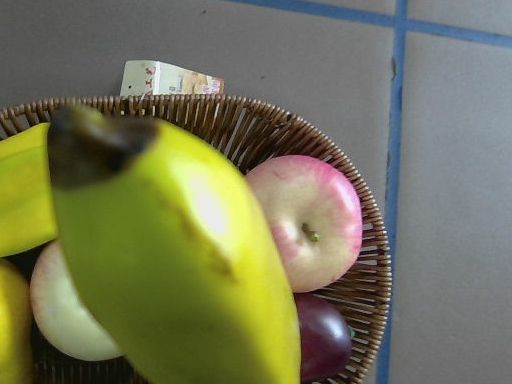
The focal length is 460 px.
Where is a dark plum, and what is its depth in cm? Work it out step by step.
Position in the image: (321, 336)
Opposite edges: (322, 299), (327, 377)
Apparent size = sqrt((327 - 322)^2 + (377 - 299)^2) = 78 px
Real size ≈ 4.5 cm
Distance = focal length * real size / apparent size = 460 * 4.5 / 78 = 26.5 cm
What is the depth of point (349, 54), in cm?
35.7
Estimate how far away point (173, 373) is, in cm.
10.5
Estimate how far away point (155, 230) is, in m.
0.092
